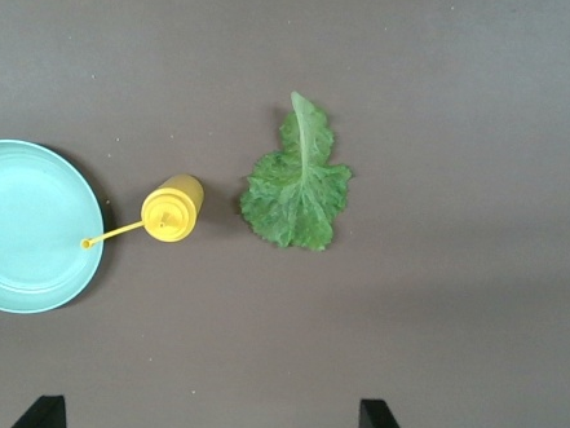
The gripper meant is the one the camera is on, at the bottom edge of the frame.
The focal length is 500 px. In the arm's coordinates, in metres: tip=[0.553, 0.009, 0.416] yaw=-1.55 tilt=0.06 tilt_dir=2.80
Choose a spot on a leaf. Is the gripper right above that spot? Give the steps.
Leaf: at (294, 199)
Spot straight below the gripper: (245, 217)
Error right in the picture ≈ 0.054 m
Error up in the picture ≈ 0.022 m
Picture right, in the arm's axes = (cos(yaw), sin(yaw)) = (cos(-1.55), sin(-1.55)) = (0.021, -1.000)
Picture up, in the arm's axes = (-sin(yaw), cos(yaw)) = (1.000, 0.021)
Move = error right × picture right + error up × picture up = 0.054 × (0.021, -1.000) + 0.022 × (1.000, 0.021) = (0.023, -0.054) m
New position = tip + move = (0.553, 0.009) + (0.023, -0.054) = (0.576, -0.045) m
Distance to move = √(0.023² + (-0.054)²) = 0.059 m
Lined up (within 0.02 m)? 0.059 ≥ 0.02, so no
